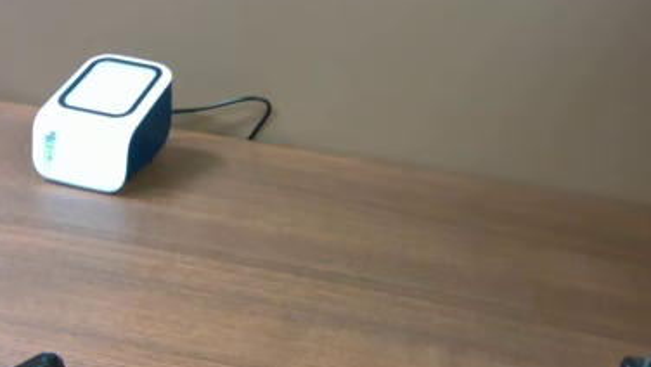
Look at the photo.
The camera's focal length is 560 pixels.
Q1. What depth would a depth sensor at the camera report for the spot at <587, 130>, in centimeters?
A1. 60.5

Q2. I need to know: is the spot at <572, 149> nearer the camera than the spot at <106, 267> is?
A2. No

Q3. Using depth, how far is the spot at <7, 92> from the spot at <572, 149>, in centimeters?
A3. 64.9

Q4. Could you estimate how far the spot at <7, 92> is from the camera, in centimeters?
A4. 65.8

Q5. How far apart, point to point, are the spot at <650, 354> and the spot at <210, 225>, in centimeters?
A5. 34.9

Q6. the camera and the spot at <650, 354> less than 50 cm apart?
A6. Yes

